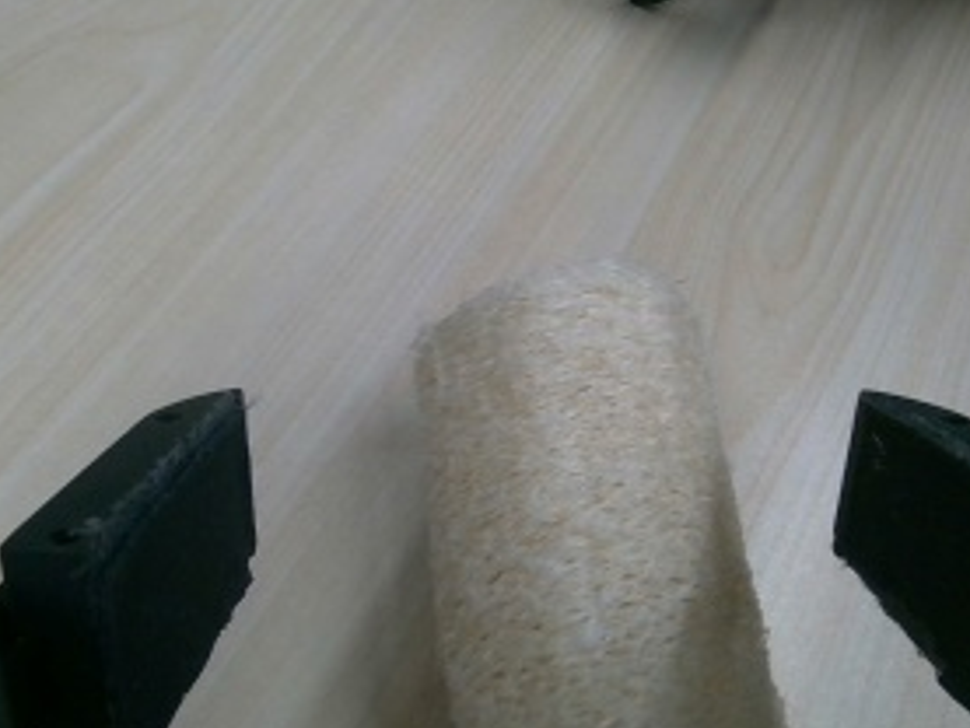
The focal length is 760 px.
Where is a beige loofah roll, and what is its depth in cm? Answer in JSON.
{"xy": [600, 621], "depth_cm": 9.6}
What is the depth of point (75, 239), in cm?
16.6
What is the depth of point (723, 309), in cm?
17.7
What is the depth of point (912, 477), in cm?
8.4
